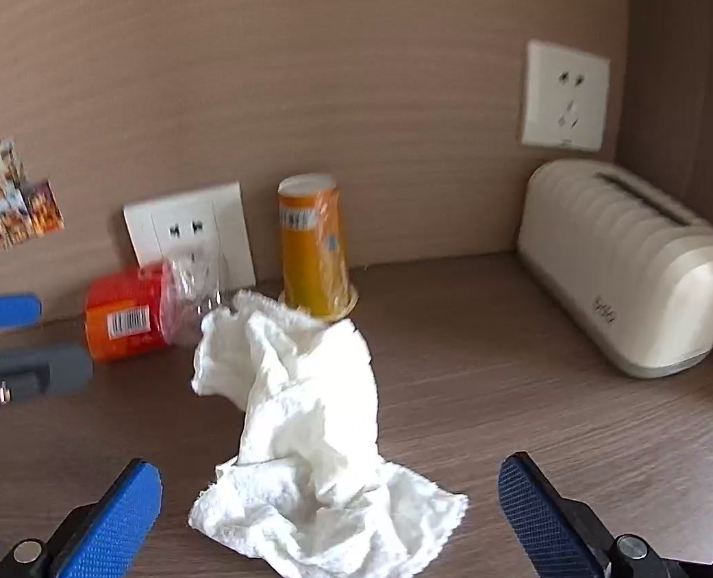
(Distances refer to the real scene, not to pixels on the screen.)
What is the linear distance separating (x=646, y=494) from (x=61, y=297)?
0.434 meters

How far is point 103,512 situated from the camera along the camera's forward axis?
7.2 centimetres

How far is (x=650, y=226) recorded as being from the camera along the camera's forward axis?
0.683ft

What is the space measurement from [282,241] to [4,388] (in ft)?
0.634

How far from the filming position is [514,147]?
30.8cm

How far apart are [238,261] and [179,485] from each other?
0.174 metres

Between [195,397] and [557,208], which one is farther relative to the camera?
[557,208]

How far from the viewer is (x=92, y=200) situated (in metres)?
0.260

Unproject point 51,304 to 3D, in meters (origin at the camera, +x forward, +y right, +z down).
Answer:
(0.291, -0.259, 0.004)

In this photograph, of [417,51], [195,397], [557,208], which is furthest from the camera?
[557,208]

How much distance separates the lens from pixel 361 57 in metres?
0.252

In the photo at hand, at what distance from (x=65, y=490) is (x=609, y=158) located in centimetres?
47.6

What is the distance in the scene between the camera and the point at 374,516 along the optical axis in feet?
0.481

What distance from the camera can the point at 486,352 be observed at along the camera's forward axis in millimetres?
255

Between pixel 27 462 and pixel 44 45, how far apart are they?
27.3 centimetres

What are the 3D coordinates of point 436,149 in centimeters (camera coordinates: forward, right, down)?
(30.0, 6.0, -10.5)

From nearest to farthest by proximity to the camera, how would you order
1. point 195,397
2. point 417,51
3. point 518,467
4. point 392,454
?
point 518,467, point 392,454, point 195,397, point 417,51

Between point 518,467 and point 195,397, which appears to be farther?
point 195,397

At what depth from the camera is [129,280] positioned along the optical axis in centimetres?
26.0

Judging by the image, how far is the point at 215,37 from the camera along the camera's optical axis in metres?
0.224

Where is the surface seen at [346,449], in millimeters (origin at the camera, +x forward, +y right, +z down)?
(165, -4, 66)

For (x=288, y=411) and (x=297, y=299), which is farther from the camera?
(x=297, y=299)

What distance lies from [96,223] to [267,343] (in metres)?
0.197
